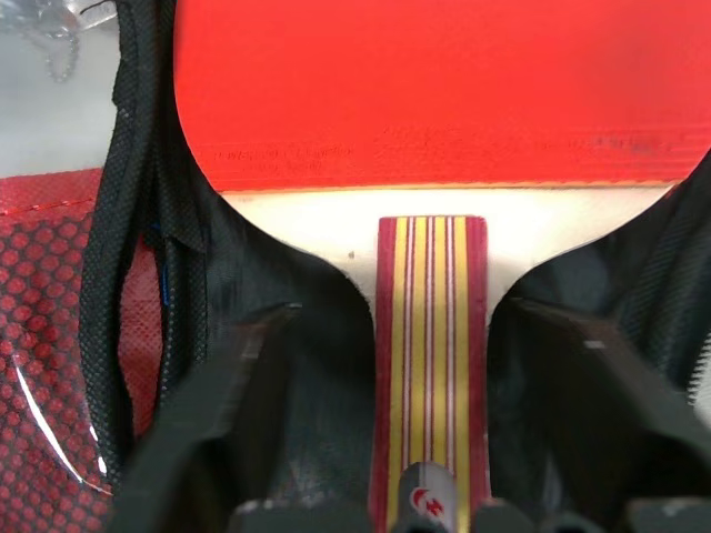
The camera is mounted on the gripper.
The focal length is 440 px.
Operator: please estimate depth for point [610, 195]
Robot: 3.9in
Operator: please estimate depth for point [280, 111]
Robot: 4.4in
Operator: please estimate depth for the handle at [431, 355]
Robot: 3.7in
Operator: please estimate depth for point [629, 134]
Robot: 3.9in
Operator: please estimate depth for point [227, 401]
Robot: 2.6in
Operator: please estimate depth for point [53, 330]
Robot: 4.8in
